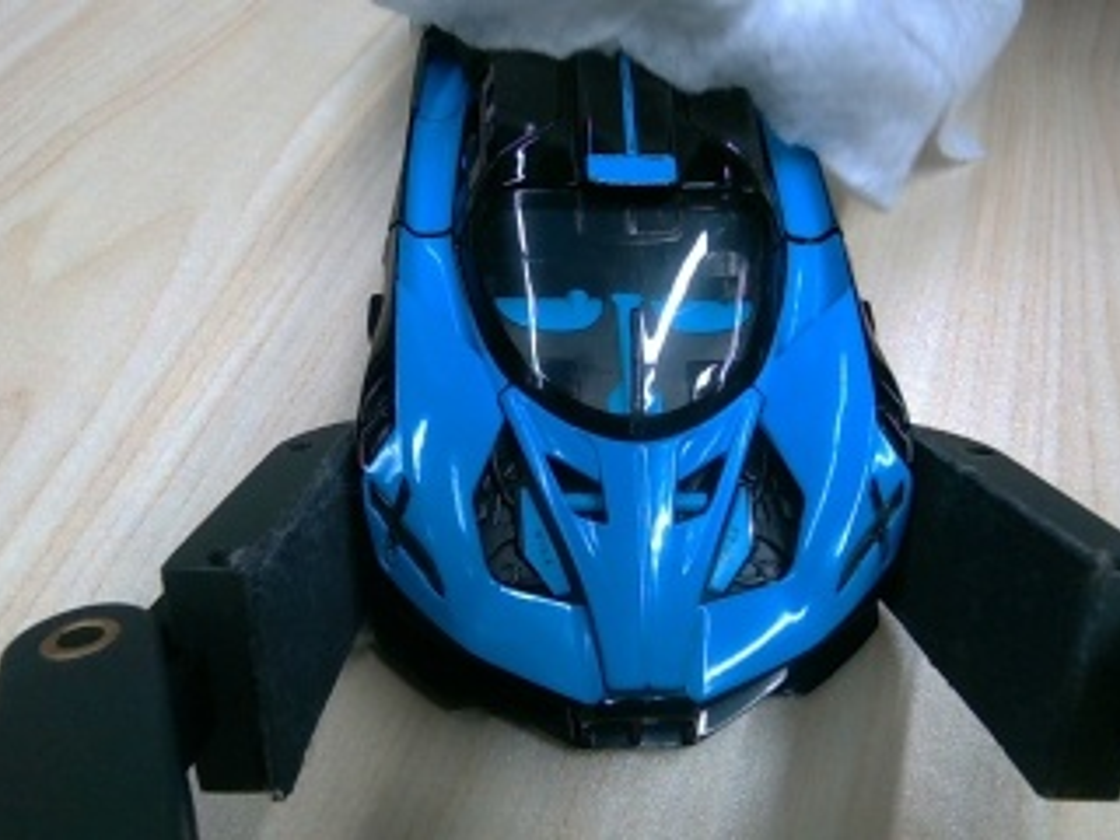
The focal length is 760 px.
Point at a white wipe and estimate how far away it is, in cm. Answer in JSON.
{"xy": [862, 71], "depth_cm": 9.9}
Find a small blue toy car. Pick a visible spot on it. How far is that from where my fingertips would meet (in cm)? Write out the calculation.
Where the fingertips would meet: at (628, 463), depth ≈ 11.2 cm
Small blue toy car: at (635, 446), depth ≈ 7.7 cm
Ahead = object depth − fingertip depth = 7.7 − 11.2 = -3.5 cm
Right of the fingertips ≈ -0.3 cm
Down from the fingertips ≈ -0.4 cm
Distance = √(ahead² + right² + down²) = √((-3.5)² + (-0.3)² + (-0.4)²) = 3.5 cm
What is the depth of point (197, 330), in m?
0.121
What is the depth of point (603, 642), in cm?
7.2
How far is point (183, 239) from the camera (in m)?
0.130
